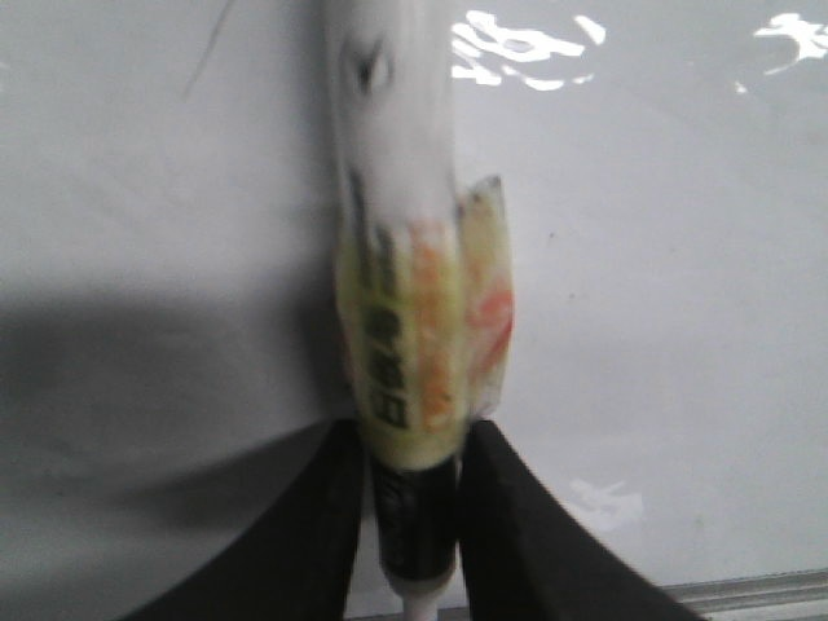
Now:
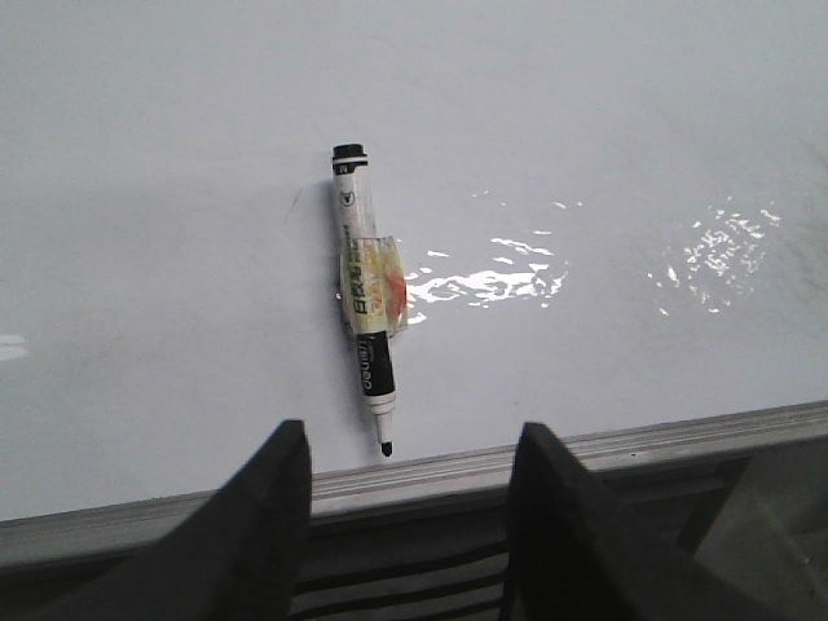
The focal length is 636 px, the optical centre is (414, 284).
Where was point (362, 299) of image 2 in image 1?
[399, 395]
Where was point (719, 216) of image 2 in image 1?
out of view
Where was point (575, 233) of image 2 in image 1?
out of view
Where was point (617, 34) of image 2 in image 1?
out of view
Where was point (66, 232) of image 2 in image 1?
out of view
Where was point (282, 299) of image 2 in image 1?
[180, 313]
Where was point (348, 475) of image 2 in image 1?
out of view
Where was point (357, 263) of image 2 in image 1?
[389, 300]
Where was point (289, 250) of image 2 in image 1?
[192, 187]
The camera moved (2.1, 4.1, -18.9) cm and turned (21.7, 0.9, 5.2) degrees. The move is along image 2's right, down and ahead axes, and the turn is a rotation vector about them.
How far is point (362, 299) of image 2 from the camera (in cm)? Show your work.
In image 1: (399, 395)
Lens distortion: small
Corrected for the turn = (399, 395) rotated by (-21.7, -0.9, -5.2) degrees = (410, 677)
Parallax in y = 677 - 299 = 378 px
Pixels from centre = 677 - 284 = 393 px
Depth = (focal length · move down - pixels from centre · move ahead) / parallax = (636 · 4.1 - 393 · (-18.9)) / 378 = (2607.6 - (-7427.7)) / 378 = 10035.3 / 378 = 26.5 cm
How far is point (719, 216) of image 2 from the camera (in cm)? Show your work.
In image 1: out of view, so can't triangulate
Depth by eye ≈ 31.9 cm
